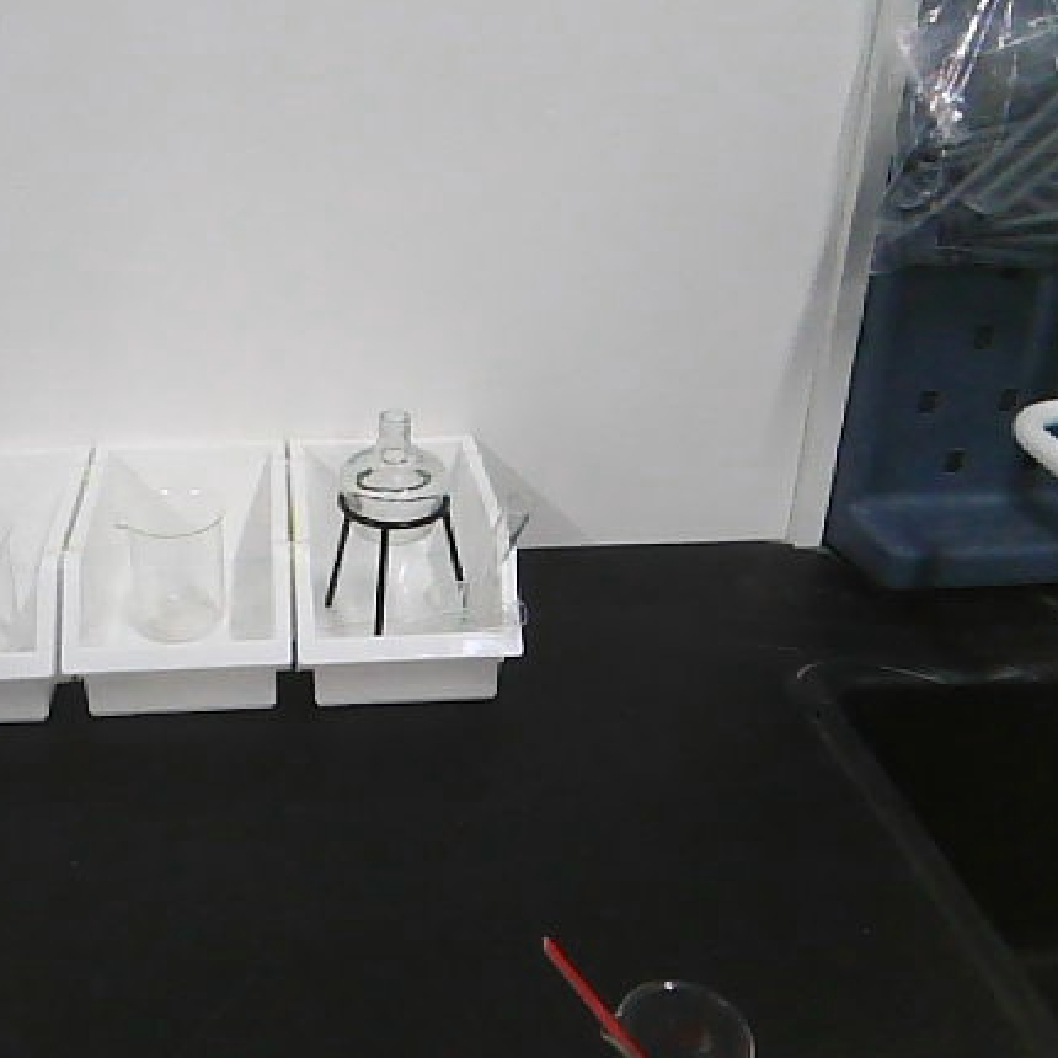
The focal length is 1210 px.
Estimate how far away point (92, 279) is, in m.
0.94
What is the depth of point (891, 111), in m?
0.91
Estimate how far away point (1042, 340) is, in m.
1.00
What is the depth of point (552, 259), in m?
0.96
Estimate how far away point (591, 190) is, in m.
0.94
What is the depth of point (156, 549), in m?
1.00
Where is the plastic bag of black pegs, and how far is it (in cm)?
(1022, 30), 86.7 cm
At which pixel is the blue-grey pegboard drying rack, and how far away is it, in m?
(936, 488), 1.042 m
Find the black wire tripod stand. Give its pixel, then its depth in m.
(385, 527), 0.871 m
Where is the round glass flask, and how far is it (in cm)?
(394, 495), 87.5 cm
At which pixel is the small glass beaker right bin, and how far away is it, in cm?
(490, 586), 84.0 cm
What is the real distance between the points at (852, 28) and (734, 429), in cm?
32.6
